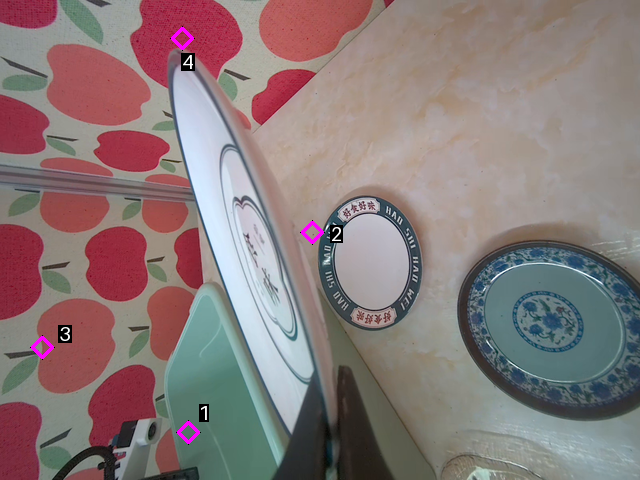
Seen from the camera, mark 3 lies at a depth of 606 millimetres.
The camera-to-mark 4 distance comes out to 411 millimetres.
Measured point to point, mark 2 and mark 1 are 339 millimetres apart.
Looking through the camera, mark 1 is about 404 millimetres away.
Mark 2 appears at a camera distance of 490 millimetres.
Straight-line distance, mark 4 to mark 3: 666 millimetres.
